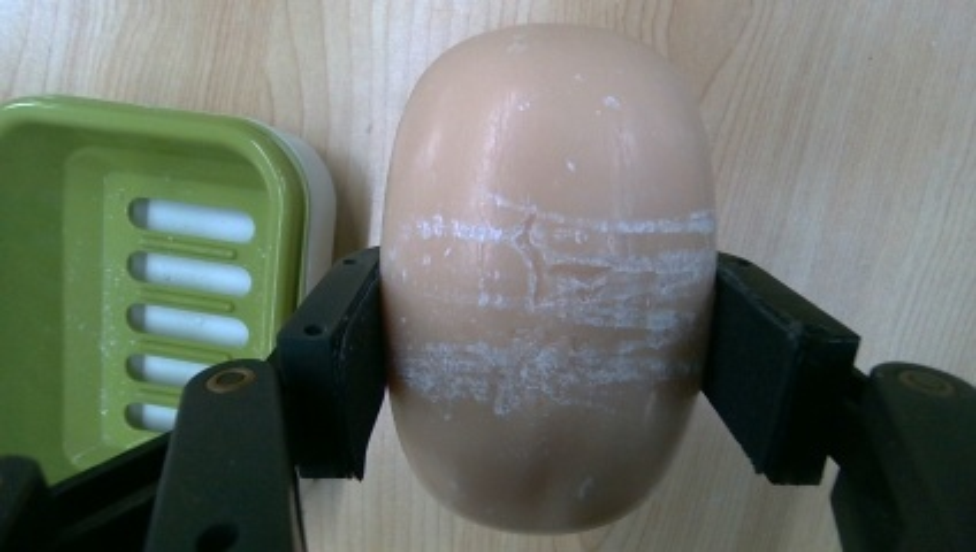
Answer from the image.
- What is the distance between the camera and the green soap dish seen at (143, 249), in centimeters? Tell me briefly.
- From the lens, the green soap dish seen at (143, 249) is about 16 cm away.
